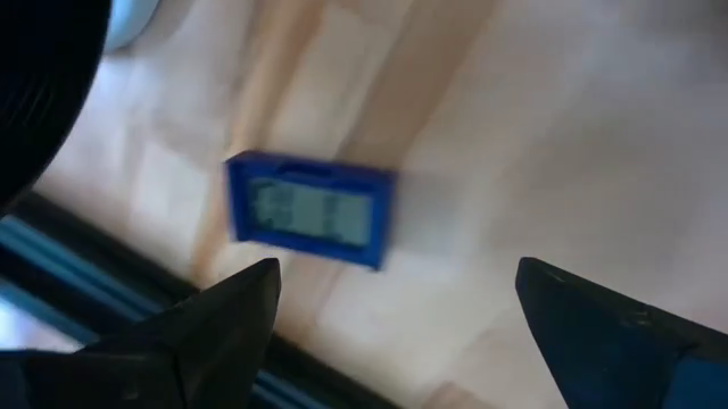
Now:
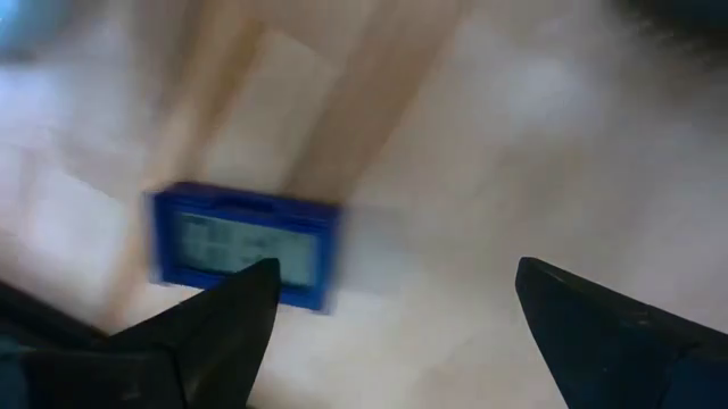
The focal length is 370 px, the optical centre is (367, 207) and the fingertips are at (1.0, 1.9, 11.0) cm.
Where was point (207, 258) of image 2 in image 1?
[275, 220]
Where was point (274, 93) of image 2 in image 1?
[331, 67]
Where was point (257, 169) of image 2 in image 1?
[316, 139]
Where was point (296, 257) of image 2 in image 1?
[352, 218]
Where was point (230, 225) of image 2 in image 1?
[295, 190]
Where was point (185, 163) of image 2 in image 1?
[256, 134]
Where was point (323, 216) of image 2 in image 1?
[377, 182]
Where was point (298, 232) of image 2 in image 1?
[354, 195]
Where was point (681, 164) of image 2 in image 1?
out of view
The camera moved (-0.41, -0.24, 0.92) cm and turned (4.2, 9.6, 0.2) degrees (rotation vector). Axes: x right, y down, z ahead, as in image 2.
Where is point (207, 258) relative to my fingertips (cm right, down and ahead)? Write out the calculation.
In image 1: (275, 220)
Lens distortion: small
With the camera's turn undone = (275, 220) rotated by (-4.2, -9.6, -0.2) degrees = (205, 249)
Disparity in y = 249 - 258 = -9 px, too small to triangulate
Depth by eye ≈ 12.4 cm
Right of the camera = (x - centre x) * depth / focal length = (207 - 367) * 12.4 / 370 = -5.4 cm
Down from the camera = (y - centre y) * depth / focal length = (258 - 207) * 12.4 / 370 = 1.7 cm
Offset = (right, down, depth) - fingertips = (-5.4, 1.7, 12.4) - (1.0, 1.9, 11.0) = (-6.4, -0.2, 1.4) cm
Between the fingers? no
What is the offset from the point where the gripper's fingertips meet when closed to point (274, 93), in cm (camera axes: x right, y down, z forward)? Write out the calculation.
In image 1: (331, 67)
Lens distortion: small
With the camera's turn undone = (331, 67) rotated by (-4.2, -9.6, -0.2) degrees = (268, 94)
Disparity in x = 268 - 274 = -6 px, too small to triangulate
Depth by eye ≈ 11.3 cm
Right of the camera = (x - centre x) * depth / focal length = (274 - 367) * 11.3 / 370 = -2.8 cm
Down from the camera = (y - centre y) * depth / focal length = (93 - 207) * 11.3 / 370 = -3.5 cm
Offset = (right, down, depth) - fingertips = (-2.8, -3.5, 11.3) - (1.0, 1.9, 11.0) = (-3.8, -5.4, 0.3) cm
Between the fingers? no
